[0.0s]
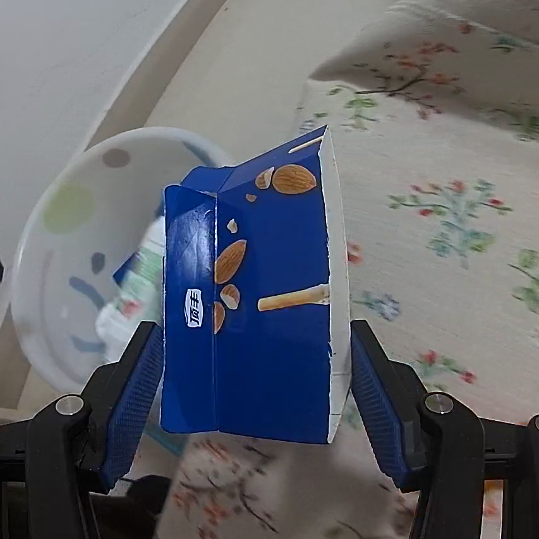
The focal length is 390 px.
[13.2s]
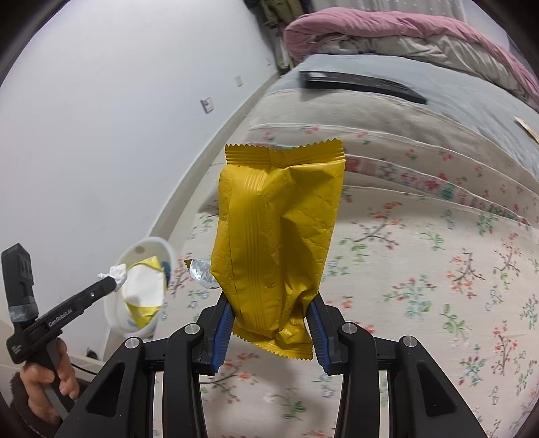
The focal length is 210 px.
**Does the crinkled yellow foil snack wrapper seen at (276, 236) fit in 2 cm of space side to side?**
No

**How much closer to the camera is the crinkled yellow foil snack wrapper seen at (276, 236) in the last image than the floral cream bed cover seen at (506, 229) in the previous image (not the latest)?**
6.6 cm

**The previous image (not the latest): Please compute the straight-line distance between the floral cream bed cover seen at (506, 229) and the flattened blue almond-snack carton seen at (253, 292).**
Roughly 12.0 cm

